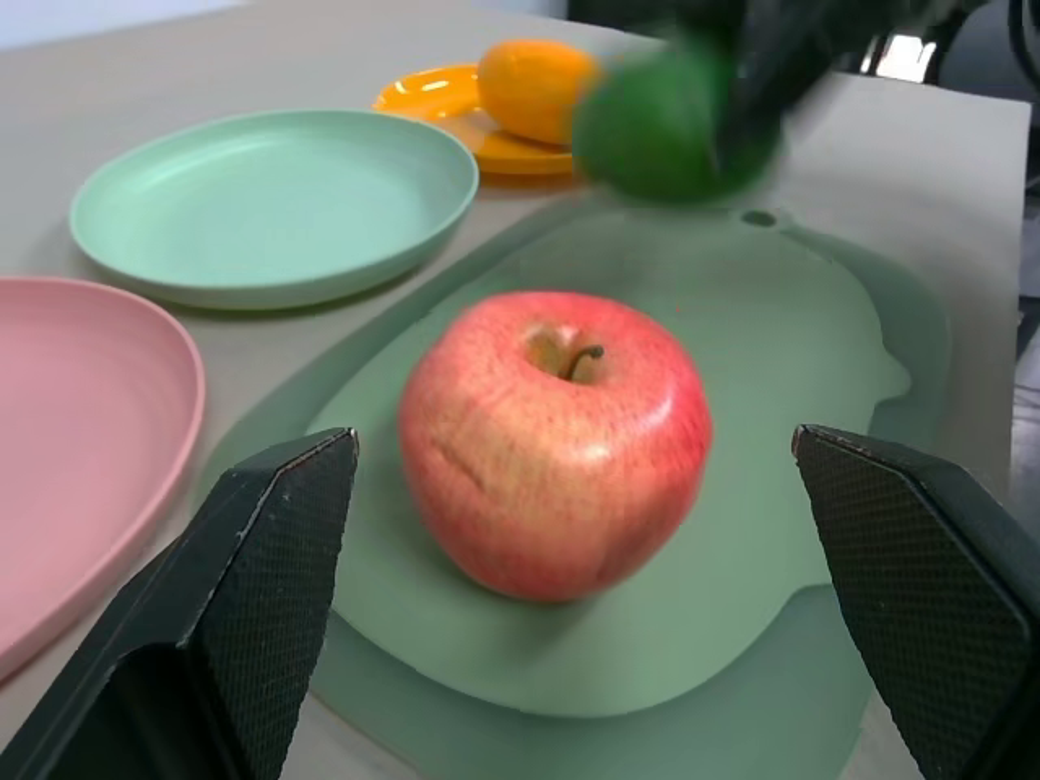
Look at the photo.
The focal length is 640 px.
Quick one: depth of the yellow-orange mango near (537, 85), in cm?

38.7 cm

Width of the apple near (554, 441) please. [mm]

78 mm

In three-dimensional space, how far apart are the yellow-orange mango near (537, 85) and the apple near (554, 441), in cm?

31.8 cm

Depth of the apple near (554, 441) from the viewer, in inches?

5.4 in

